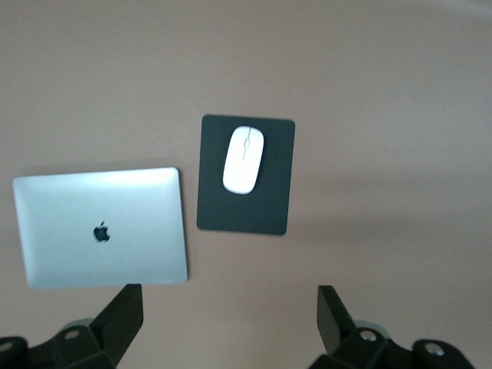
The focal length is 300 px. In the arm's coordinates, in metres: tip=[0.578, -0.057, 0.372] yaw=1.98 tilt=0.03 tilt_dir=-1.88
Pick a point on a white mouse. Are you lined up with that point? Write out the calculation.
White mouse: at (244, 151)
Where the gripper would land: (247, 207)
Offset right in the picture: about -0.001 m
Offset up in the picture: about 0.098 m
Picture right, in the arm's axes = (cos(yaw), sin(yaw)) = (cos(1.98), sin(1.98)) = (-0.398, 0.917)
Picture up, in the arm's axes = (-sin(yaw), cos(yaw)) = (-0.917, -0.398)
Move = offset right * picture right + offset up * picture up = -0.001 * (-0.398, 0.917) + 0.098 * (-0.917, -0.398) = (-0.089, -0.040) m
Goal = tip + move = (0.578, -0.057) + (-0.089, -0.040) = (0.489, -0.097) m
Length of the move = sqrt((-0.089)^2 + (-0.040)^2) = 0.098 m
Lined up (within 0.02 m)? 0.098 >= 0.02, so no
